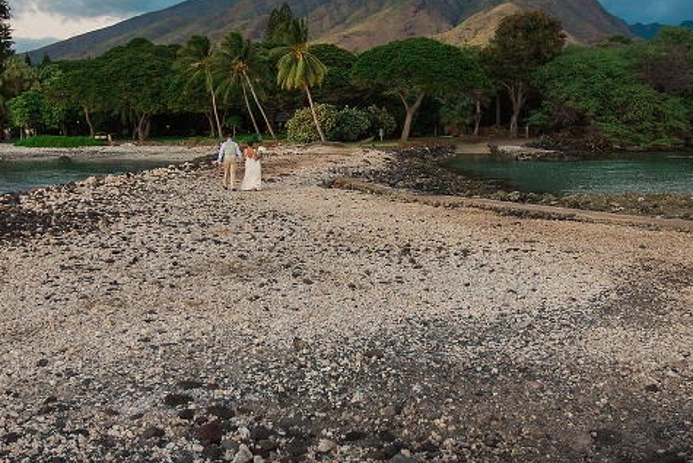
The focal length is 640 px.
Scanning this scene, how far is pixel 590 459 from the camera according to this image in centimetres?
456

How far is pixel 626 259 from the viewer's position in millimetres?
10626

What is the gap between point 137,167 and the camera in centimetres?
3985

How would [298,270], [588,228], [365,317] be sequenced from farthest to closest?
[588,228]
[298,270]
[365,317]

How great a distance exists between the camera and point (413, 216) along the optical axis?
1504 cm

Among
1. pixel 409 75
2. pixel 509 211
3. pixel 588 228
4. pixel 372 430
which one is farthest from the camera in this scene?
pixel 409 75

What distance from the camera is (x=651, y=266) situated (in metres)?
10.1

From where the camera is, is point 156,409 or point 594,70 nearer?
point 156,409

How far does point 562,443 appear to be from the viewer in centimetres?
475

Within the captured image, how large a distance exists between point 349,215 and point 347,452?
10737 mm

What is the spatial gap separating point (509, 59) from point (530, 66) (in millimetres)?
2041

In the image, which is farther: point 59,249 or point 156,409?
point 59,249

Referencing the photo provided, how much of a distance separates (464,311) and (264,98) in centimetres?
5038

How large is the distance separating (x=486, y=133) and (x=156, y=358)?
206 feet

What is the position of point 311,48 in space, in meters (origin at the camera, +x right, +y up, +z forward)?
(-3.19, 16.66, 57.37)

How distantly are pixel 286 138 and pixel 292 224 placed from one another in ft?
139

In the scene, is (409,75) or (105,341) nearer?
(105,341)

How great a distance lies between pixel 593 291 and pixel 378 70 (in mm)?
45019

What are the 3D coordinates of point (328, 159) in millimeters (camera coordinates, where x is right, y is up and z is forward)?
(-1017, 4065, 36118)

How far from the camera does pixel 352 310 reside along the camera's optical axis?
759 centimetres

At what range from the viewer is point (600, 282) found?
912cm

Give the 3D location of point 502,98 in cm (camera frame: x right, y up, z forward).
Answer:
(1636, 1410, 6868)

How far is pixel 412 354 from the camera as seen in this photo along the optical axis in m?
6.26
